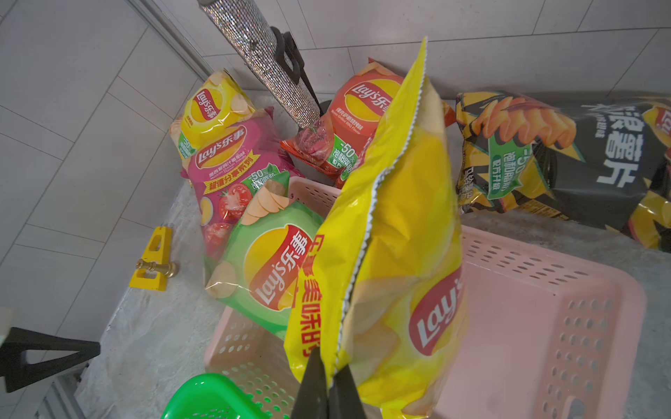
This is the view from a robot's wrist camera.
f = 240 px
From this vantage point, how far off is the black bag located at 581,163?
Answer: 20.2 centimetres
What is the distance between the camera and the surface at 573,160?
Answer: 20.4 centimetres
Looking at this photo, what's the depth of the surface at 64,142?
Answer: 43.8 centimetres
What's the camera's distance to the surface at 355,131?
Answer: 29.2 centimetres
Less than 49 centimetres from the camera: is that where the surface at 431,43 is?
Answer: Yes
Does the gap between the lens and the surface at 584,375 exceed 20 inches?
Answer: No
